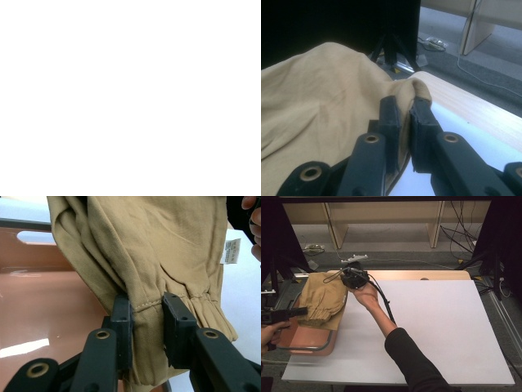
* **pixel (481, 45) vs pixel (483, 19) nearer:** Pixel (483, 19)
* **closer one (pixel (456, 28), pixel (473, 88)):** Pixel (473, 88)
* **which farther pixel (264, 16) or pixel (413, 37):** Pixel (413, 37)
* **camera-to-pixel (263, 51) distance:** 0.89 m
